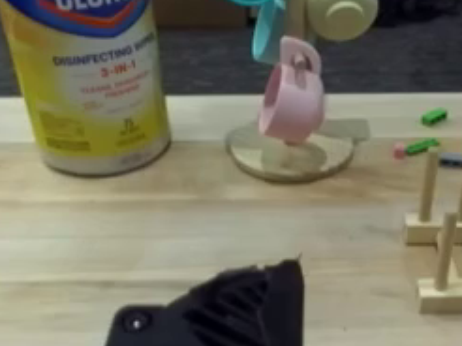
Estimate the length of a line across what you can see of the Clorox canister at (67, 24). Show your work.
Physical span ≈ 10.3 cm
Endpoints: (4, 33), (151, 14)
Span in the image = √((151 - 4)² + (33 - 14)²) = 148 px
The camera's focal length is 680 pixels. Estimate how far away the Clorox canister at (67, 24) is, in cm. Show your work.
Depth = focal length · physical span / span in the image = 680 · 10.3 / 148 = 47.3 cm
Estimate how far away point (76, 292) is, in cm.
43.6
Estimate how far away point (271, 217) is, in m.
0.50
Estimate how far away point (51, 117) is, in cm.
51.3
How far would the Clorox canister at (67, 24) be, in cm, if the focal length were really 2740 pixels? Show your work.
Depth = focal length · physical span / span in the image = 2740 · 10.3 / 148 = 190.7 cm
